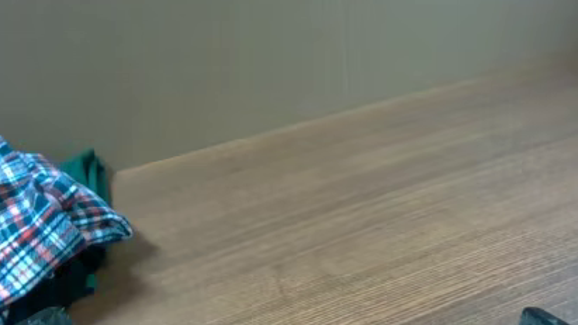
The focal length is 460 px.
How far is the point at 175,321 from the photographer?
0.350m

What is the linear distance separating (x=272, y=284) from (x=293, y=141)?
26.3 cm

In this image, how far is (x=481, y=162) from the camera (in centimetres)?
48.0

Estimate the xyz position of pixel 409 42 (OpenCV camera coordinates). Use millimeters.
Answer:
(172, -170, 646)

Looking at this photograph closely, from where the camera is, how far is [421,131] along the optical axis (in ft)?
1.847

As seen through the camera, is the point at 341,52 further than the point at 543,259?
Yes

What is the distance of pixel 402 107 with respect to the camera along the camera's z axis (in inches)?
25.13

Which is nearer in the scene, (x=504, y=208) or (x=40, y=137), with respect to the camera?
(x=504, y=208)

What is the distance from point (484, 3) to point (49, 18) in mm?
569

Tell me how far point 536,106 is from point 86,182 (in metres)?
0.556

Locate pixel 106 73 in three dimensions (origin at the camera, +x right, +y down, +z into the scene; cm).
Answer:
(-21.8, -10.6, 55.0)

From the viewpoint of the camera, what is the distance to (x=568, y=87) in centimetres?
61.0

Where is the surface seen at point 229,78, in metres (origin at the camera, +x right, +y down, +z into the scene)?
(-0.076, -0.109, 0.595)

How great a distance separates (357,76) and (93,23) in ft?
1.130

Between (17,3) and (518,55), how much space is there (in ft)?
2.256

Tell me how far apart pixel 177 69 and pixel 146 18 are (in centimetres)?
6.9

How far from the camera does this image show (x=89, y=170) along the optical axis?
54.4cm

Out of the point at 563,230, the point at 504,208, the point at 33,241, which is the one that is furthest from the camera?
the point at 504,208

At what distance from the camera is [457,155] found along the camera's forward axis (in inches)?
19.69

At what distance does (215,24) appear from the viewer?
560 mm

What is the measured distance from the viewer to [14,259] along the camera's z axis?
1.074 feet

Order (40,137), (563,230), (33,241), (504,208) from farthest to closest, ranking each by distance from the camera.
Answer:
(40,137), (504,208), (563,230), (33,241)

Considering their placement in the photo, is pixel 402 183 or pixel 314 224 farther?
pixel 402 183
